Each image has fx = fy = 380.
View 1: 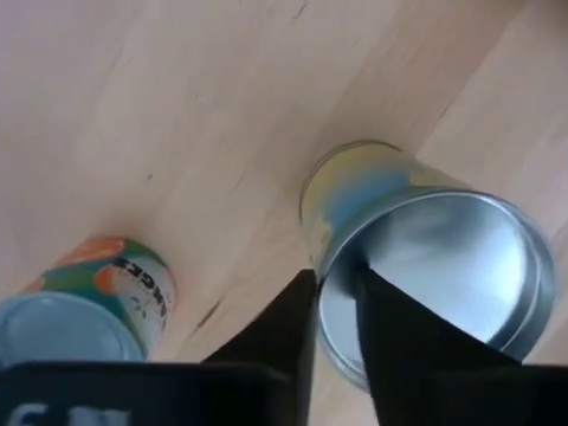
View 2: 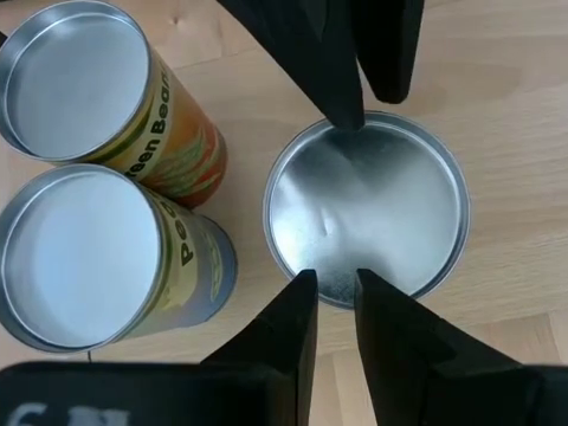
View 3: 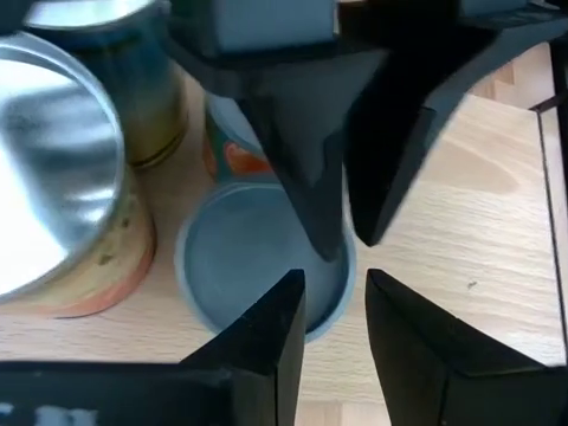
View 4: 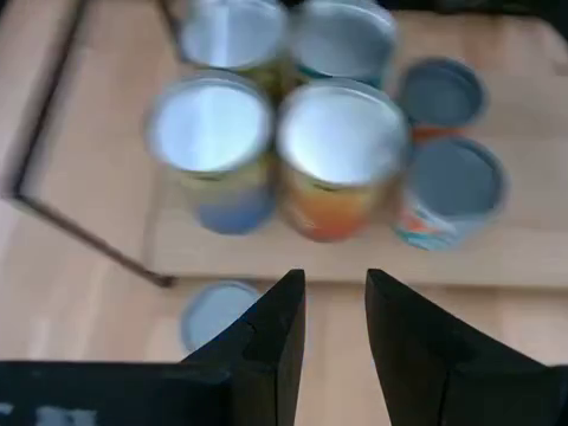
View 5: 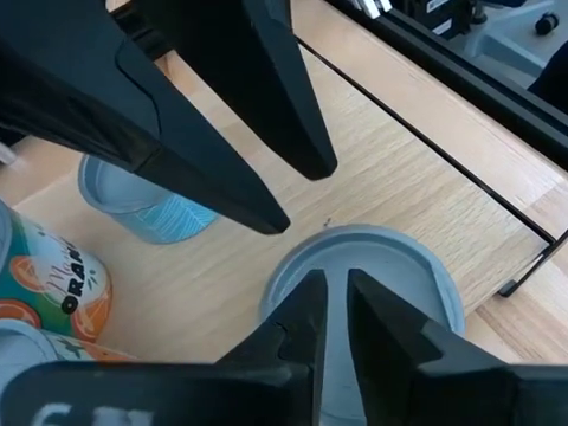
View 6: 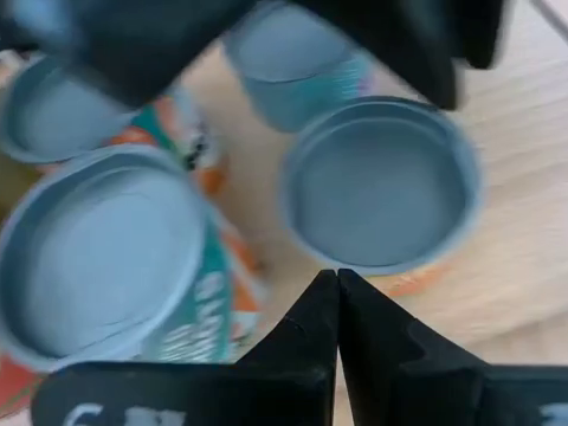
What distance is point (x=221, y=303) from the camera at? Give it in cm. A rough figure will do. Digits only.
11
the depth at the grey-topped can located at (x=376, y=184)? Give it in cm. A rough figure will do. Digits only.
13
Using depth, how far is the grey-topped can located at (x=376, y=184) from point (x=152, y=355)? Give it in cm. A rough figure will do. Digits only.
9
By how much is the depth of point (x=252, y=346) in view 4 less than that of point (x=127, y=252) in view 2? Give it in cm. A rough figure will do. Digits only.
8
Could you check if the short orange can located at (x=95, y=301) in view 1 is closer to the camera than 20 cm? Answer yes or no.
Yes
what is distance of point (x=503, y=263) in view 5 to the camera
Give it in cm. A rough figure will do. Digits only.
15
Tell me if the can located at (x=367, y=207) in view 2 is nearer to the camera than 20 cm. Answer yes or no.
Yes
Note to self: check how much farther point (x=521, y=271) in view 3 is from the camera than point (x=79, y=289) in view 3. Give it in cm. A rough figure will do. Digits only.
12
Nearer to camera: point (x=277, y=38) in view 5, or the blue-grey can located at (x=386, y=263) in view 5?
point (x=277, y=38) in view 5
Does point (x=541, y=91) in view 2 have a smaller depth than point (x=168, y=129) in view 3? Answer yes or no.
No
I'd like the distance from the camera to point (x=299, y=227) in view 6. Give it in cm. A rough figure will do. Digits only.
12
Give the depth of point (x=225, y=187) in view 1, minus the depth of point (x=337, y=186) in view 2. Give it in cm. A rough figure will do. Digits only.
6
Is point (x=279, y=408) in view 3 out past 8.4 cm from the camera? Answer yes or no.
No
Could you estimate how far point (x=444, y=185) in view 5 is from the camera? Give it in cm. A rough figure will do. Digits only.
17
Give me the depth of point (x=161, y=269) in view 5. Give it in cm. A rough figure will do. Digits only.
19
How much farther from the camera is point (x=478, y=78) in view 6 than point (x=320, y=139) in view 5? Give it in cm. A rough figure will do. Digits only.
7
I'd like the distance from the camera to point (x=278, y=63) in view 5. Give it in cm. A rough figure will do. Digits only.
9
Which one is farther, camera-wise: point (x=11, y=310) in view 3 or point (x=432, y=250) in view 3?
point (x=432, y=250) in view 3
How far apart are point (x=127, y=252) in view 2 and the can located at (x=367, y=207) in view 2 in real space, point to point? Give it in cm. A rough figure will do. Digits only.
9
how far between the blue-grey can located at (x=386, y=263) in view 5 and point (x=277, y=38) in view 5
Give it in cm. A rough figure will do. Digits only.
8
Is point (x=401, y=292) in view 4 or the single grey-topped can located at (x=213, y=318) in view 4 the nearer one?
point (x=401, y=292) in view 4
